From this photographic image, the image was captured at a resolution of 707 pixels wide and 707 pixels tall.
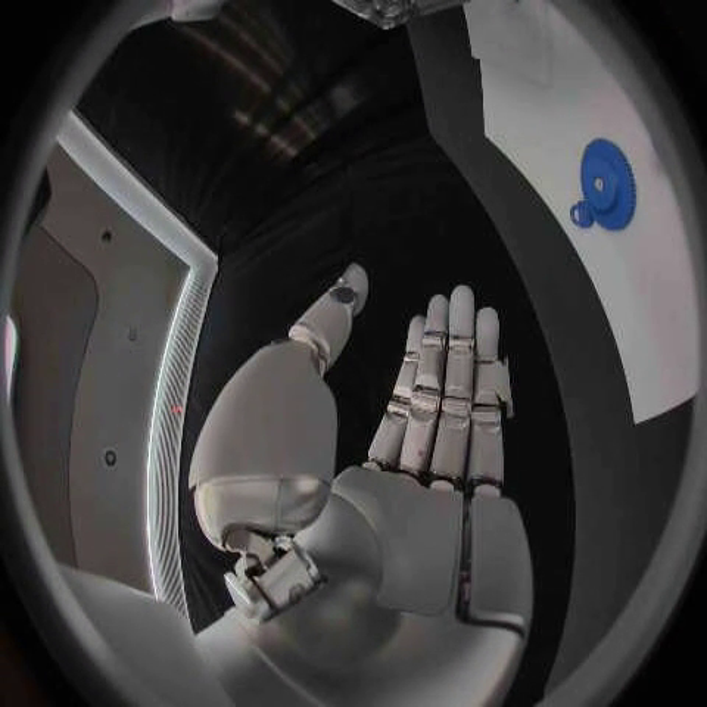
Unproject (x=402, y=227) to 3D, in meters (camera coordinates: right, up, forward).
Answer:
(0.183, 0.405, 0.733)

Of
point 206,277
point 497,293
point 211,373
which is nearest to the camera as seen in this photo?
point 497,293

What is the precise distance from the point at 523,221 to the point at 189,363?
179.2 cm

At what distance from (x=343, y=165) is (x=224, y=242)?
1.09 meters

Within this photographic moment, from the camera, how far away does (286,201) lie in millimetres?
1147

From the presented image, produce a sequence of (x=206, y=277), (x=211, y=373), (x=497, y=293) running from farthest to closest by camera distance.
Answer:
(x=206, y=277) > (x=211, y=373) > (x=497, y=293)

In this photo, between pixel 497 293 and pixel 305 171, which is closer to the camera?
pixel 497 293

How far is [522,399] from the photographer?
1.468ft

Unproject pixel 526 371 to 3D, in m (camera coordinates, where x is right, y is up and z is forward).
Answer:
(0.487, -0.039, 0.458)

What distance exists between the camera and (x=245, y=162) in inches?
35.38

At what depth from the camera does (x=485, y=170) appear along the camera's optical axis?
9.13 inches

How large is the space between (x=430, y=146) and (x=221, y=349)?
4.883 feet

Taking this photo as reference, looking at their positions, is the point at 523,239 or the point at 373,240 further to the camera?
the point at 373,240

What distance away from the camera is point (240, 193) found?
1.06 meters

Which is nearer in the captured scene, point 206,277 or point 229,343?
point 229,343

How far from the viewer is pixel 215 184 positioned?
0.95 meters

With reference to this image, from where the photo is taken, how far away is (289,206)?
1.11m

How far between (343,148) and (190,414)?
171.3 cm

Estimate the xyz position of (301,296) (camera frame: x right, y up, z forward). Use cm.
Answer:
(-24.7, 20.7, 86.7)

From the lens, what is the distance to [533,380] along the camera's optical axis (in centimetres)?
44.3

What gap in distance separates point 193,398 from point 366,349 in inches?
50.97

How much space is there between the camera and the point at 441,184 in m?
0.71

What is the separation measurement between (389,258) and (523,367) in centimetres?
54.5
